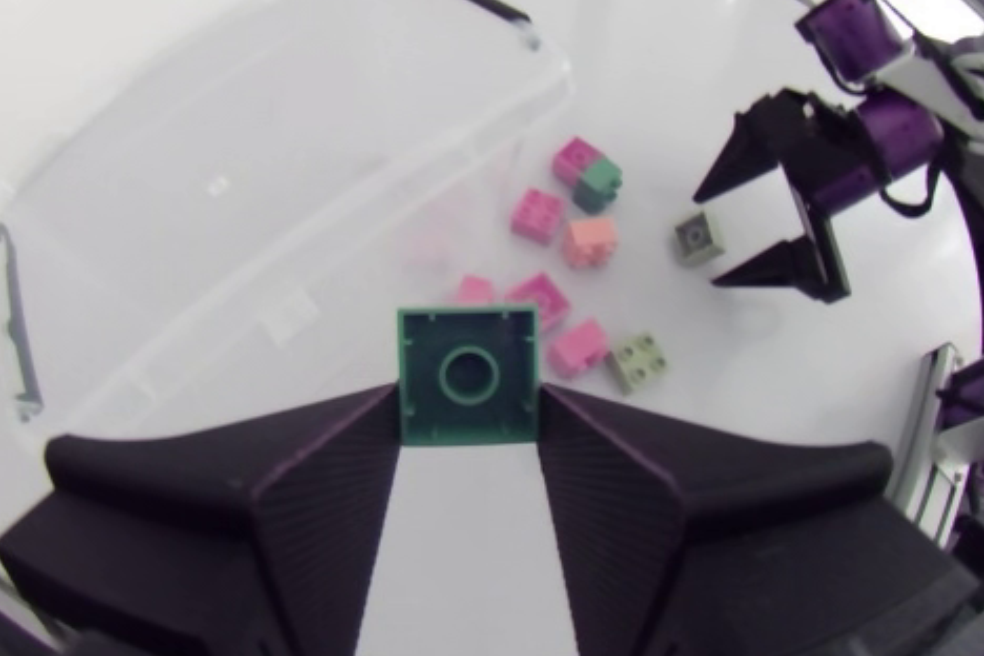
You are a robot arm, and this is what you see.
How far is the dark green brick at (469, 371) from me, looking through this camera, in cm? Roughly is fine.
Roughly 10 centimeters.
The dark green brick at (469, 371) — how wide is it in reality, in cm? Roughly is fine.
3 centimeters, roughly.
